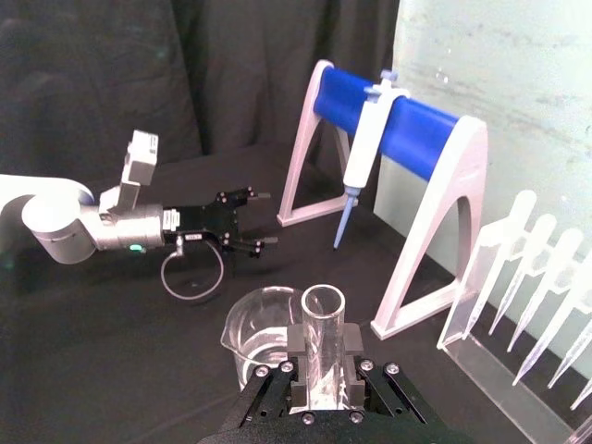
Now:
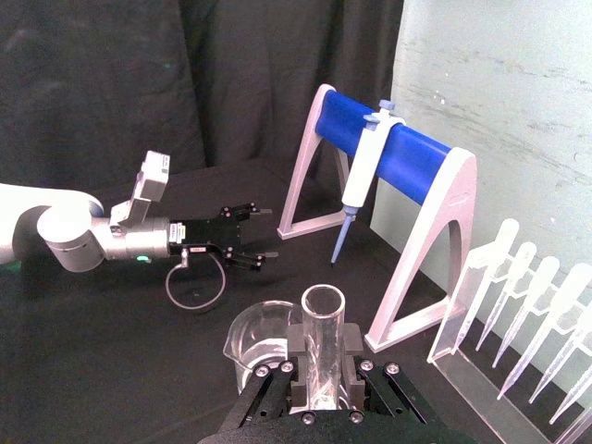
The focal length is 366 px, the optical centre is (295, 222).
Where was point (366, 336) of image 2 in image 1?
[372, 323]
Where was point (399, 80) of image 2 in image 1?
[399, 58]
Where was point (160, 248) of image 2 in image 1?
[154, 236]
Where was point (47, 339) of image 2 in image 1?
[40, 335]
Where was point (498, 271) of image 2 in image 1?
[512, 249]
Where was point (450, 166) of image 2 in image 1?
[458, 136]
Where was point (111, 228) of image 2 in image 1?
[100, 215]
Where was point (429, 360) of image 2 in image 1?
[439, 346]
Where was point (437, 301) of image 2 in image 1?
[446, 284]
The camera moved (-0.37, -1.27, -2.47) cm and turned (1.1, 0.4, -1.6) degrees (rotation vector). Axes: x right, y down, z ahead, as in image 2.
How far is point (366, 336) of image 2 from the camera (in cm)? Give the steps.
In image 1: (372, 323)
Lens distortion: small
Without the rotation = (372, 323) rotated by (-1.1, -0.4, 1.6) degrees = (367, 333)
Shift in y = 333 - 336 = -3 px, too small to triangulate
Depth ≈ 50.0 cm
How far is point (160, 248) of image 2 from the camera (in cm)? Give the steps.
In image 1: (154, 236)
Lens distortion: small
Without the rotation = (154, 236) rotated by (-1.1, -0.4, 1.6) degrees = (151, 239)
Shift in x = 151 - 160 = -9 px, too small to triangulate
Depth ≈ 48.3 cm
